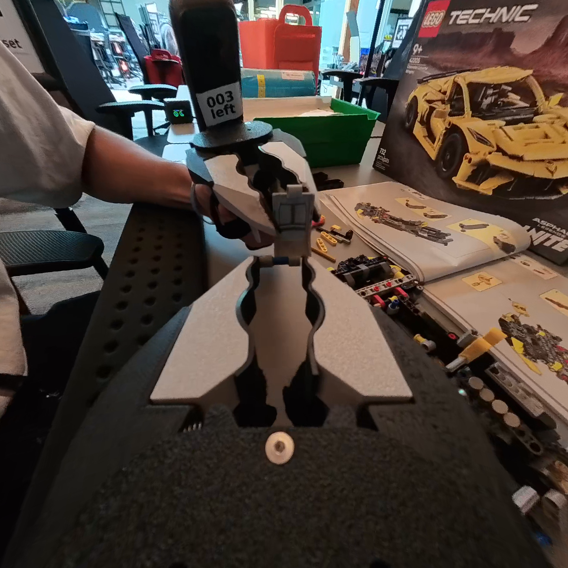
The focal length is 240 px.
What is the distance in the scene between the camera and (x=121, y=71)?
13.433 ft

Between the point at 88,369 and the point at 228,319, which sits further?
the point at 88,369

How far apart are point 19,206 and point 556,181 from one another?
2665mm

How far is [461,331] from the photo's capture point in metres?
0.24

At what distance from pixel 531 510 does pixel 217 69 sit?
364 mm

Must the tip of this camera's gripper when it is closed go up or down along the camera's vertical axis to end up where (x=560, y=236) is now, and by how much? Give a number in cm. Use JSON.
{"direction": "up", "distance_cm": 4.7}

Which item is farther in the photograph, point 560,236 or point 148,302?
point 560,236

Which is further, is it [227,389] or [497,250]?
[497,250]

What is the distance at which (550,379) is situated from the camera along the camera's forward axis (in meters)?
0.20

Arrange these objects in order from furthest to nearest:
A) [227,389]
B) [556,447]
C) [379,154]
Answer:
1. [379,154]
2. [556,447]
3. [227,389]

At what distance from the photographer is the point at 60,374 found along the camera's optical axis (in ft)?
0.83

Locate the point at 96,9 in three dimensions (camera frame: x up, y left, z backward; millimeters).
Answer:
(4441, 3037, -3861)

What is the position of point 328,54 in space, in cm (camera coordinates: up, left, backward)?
(410.2, -80.0, -425.6)

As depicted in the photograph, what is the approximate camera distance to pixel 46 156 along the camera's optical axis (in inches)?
11.08

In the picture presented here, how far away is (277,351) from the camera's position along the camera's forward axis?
0.21 m

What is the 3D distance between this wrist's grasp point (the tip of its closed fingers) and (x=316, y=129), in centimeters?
44.4

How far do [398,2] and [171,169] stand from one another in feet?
21.59

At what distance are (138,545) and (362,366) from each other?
60mm

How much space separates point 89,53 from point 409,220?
475.5 centimetres

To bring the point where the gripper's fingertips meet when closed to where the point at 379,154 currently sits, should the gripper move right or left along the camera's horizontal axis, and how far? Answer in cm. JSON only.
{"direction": "right", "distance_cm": 21.3}

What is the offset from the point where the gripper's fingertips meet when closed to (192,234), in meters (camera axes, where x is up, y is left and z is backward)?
(0.049, 0.116, -0.153)

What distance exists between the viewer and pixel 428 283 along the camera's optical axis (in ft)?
0.92

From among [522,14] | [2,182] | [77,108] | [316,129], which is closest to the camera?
[2,182]

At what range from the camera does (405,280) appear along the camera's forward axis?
0.25 meters

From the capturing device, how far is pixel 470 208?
0.40m

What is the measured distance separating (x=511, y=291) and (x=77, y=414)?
41.9 cm

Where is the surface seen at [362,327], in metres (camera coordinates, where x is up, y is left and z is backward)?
(-0.015, -0.028, -0.085)
